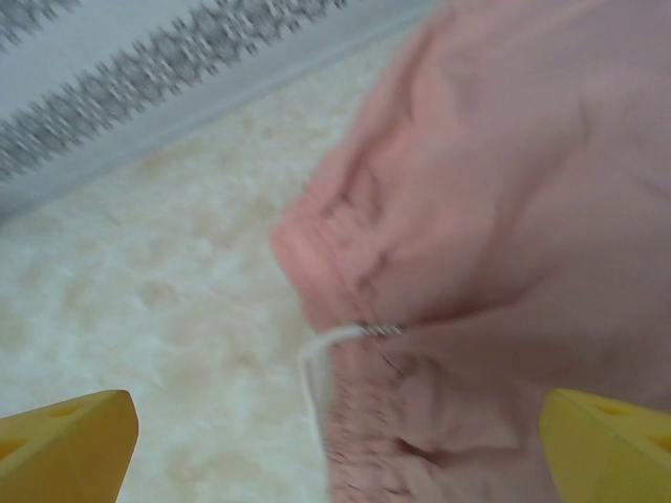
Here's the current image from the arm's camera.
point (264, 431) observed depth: 0.27 m
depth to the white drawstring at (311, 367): 0.28 m
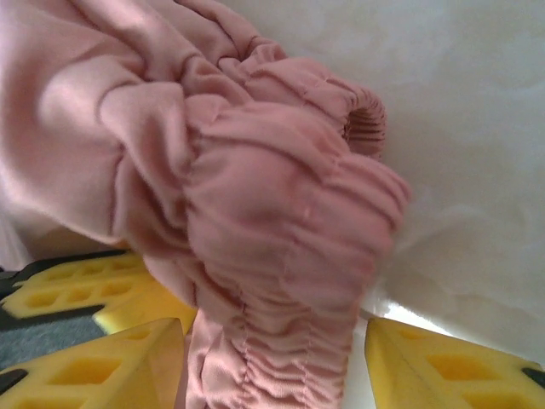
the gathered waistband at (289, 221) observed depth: 0.07 m
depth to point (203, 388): 0.10 m
